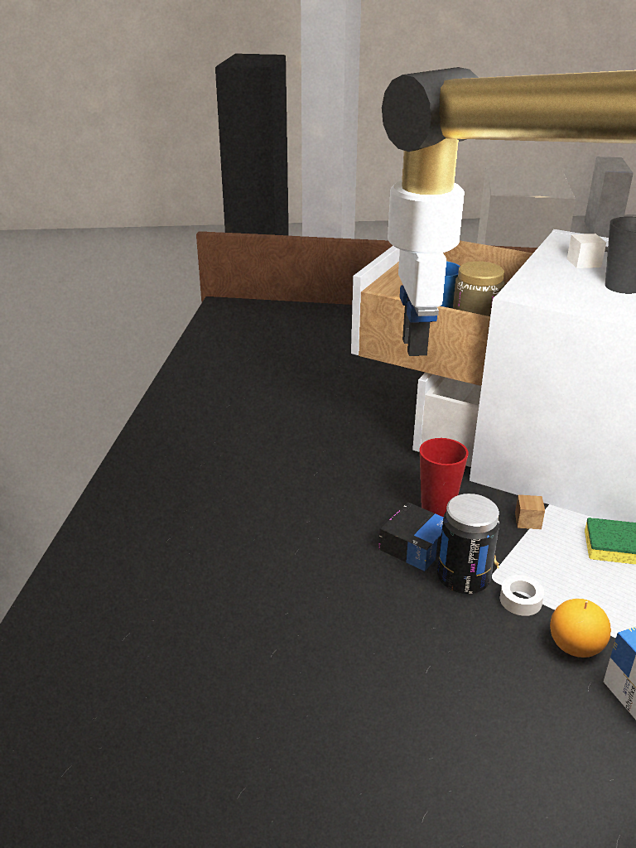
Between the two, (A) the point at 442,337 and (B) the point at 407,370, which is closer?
(A) the point at 442,337

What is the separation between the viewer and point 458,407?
46.86 inches

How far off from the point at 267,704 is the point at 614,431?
0.571 m

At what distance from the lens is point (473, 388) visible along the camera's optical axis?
4.688 feet

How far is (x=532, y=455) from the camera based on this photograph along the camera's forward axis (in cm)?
114.7

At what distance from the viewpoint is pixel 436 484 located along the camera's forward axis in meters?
1.106

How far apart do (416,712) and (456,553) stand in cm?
20.2

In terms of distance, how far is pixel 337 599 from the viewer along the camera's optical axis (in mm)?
1009

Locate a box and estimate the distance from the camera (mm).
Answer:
[412, 536], 1055 mm

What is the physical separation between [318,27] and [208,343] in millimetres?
777

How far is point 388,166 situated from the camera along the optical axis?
4101 millimetres

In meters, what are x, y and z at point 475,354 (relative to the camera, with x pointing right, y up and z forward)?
(0.223, 0.098, 1.135)

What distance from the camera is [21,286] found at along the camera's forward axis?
3489 mm

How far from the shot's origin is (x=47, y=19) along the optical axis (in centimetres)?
361.8

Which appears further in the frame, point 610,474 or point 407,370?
point 407,370

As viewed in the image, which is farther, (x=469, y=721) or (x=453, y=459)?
(x=453, y=459)

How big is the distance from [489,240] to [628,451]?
1984 mm

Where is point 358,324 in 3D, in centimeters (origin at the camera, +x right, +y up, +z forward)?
(6.1, 14.9, 120.2)

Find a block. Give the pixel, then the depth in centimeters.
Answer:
[586,251], 114.3 centimeters
